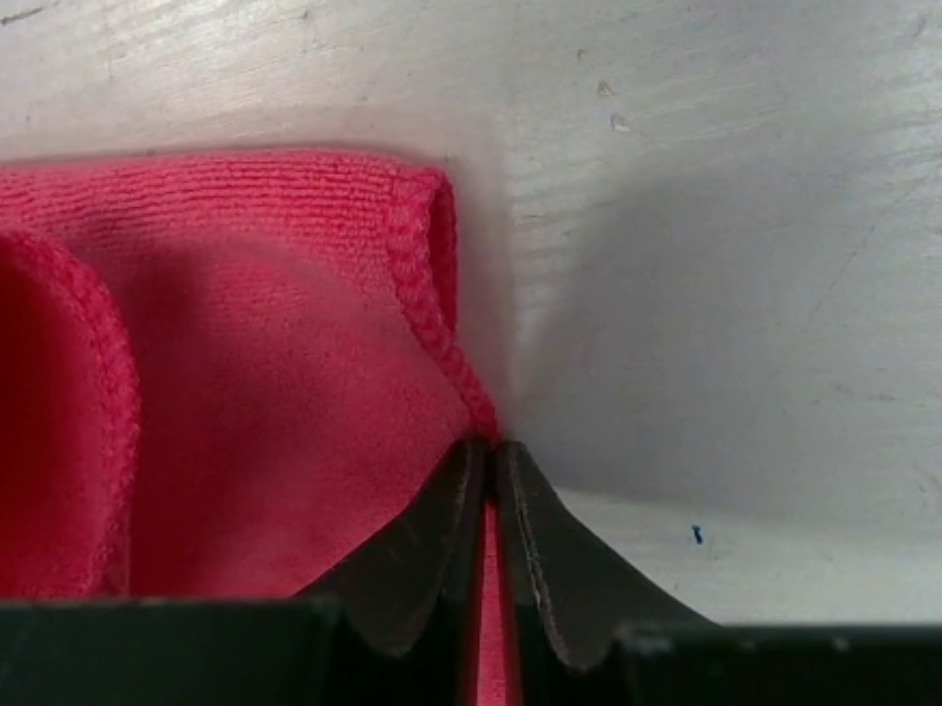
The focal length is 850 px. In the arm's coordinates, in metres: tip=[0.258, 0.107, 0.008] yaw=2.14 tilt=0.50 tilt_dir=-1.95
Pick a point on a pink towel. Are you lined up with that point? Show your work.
Pink towel: pixel (276, 287)
Spot straight below the gripper: (492, 456)
Error right in the image ≈ -0.032 m
Error up in the image ≈ 0.034 m
Image right, in the arm's axes = (cos(yaw), sin(yaw)) = (cos(2.14), sin(2.14)) = (-0.539, 0.842)
Image up, in the arm's axes = (-sin(yaw), cos(yaw)) = (-0.842, -0.539)
Move = error right × image right + error up × image up = -0.032 × (-0.539, 0.842) + 0.034 × (-0.842, -0.539) = (-0.011, -0.045) m
Goal = tip + move = (0.258, 0.107) + (-0.011, -0.045) = (0.247, 0.062) m
Length of the move = √((-0.011)² + (-0.045)²) = 0.046 m
Lined up (within 0.02 m)? 0.046 ≥ 0.02, so no
